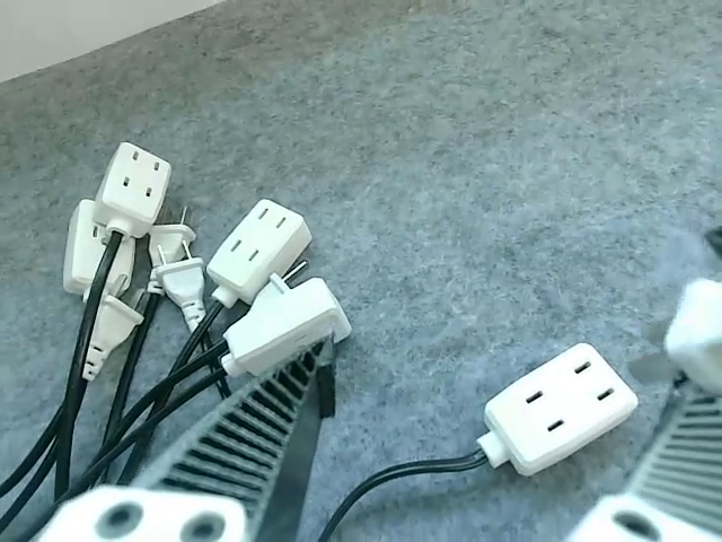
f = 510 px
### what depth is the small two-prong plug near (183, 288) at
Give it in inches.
About 10.9 inches.

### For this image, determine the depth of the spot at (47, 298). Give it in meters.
About 0.310 meters.

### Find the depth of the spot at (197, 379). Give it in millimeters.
About 261 millimeters.

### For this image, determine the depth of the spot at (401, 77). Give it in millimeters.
About 358 millimeters.

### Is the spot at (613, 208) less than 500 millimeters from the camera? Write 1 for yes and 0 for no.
1

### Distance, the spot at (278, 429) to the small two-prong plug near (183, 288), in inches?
About 7.6 inches.

